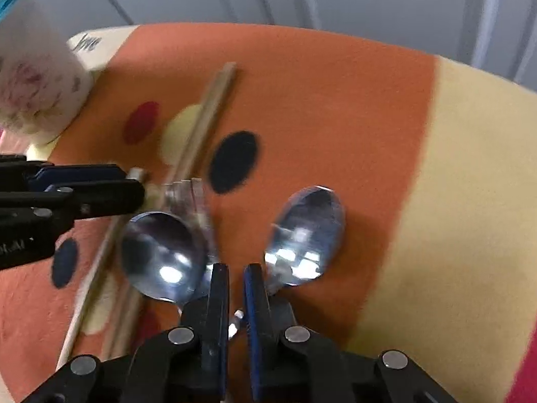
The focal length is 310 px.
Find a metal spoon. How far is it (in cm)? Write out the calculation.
Position in the image: (306, 233)
Opposite edges: (272, 226), (330, 260)
Apparent span = √((330 − 272)² + (260 − 226)²) = 67 px
True span ≈ 2.8 cm
Distance = focal length × true span ÷ apparent span = 310 × 2.8 ÷ 67 = 13.0 cm
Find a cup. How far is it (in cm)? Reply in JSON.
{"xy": [16, 75], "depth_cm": 18.0}
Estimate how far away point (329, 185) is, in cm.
13.9
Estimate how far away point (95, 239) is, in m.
0.179
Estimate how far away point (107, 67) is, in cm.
25.8
